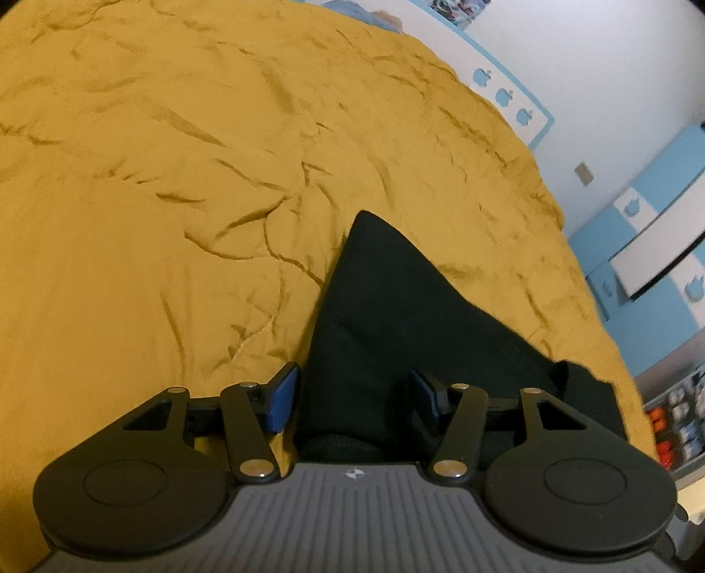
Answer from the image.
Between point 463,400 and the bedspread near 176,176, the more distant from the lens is the bedspread near 176,176.
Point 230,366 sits 6 inches from the camera.
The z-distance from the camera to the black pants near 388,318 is 7 inches.
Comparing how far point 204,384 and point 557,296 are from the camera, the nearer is point 204,384.
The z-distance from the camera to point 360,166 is 12 inches.
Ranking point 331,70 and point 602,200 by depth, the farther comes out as point 602,200.
